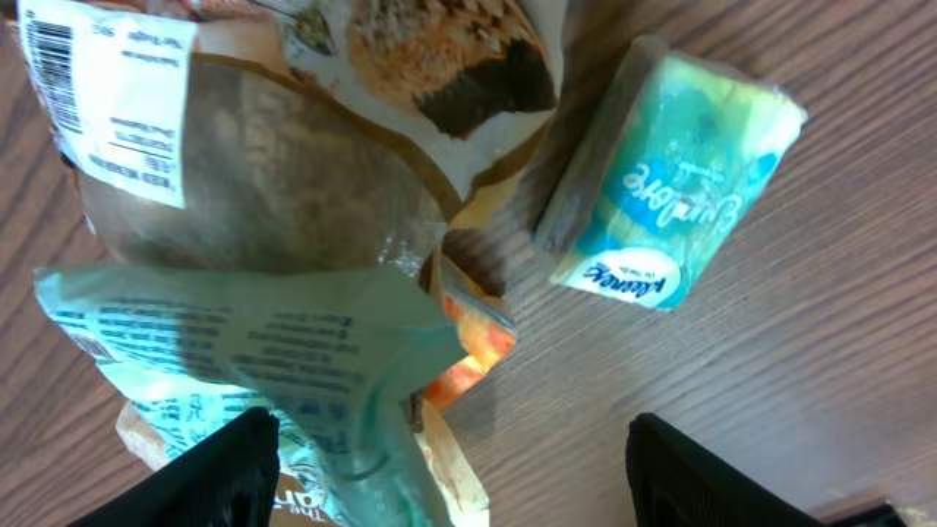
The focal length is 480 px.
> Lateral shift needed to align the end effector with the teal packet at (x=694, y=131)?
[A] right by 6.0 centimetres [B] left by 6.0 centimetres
A
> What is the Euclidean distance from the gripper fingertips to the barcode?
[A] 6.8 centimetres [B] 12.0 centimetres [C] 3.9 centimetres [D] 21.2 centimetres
B
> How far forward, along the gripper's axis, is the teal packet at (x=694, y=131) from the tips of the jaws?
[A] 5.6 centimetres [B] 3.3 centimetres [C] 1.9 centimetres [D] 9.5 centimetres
A
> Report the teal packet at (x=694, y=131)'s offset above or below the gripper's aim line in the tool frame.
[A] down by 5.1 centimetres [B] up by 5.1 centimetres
B
